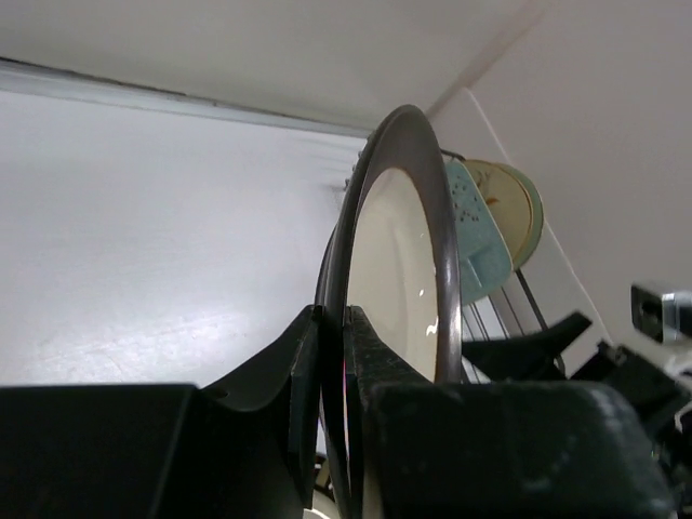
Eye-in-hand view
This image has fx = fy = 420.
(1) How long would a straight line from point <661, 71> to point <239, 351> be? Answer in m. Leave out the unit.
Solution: 0.723
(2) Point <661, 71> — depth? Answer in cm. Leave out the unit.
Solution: 63.0
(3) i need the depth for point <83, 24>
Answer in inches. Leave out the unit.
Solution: 17.6
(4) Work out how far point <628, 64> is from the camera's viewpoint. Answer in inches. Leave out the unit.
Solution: 25.9
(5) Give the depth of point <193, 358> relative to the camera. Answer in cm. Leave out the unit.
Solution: 41.6
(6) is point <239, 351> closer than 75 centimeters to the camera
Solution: yes
